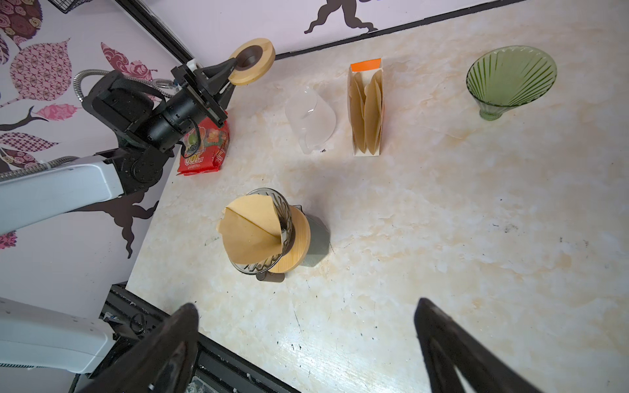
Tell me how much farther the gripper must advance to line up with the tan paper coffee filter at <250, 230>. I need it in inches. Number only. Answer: 8.0
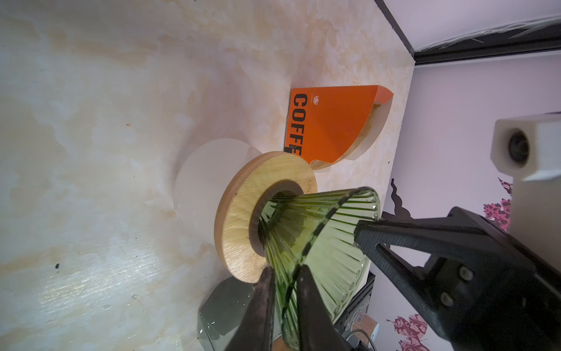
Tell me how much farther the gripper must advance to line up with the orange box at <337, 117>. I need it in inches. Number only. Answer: 6.3
